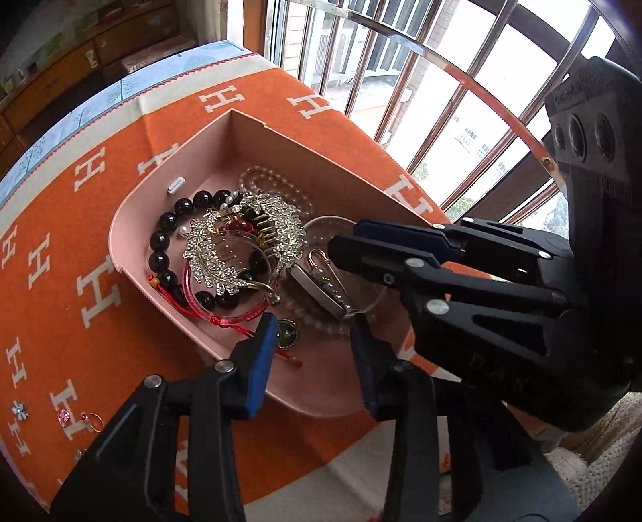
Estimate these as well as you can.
how far between point (357,245) and point (295,123)
Give it in mm.

Around 168 mm

how far between point (489,292) and point (382,119)
Give it in mm.

Around 567 mm

how far between point (297,207) and point (242,383)
Give it in mm.

Around 133 mm

Is point (489,292) in excess of 100 mm from the lens?

No

From this vantage point, how far off is point (171,99)? Give it in mm.

Around 220 mm

How much farther into the scene does point (382,119) lie than point (242,383)? Give it in mm.

Around 442 mm

Can you tell how far point (295,123) is from the camera? Give it in mm.

Around 224 mm

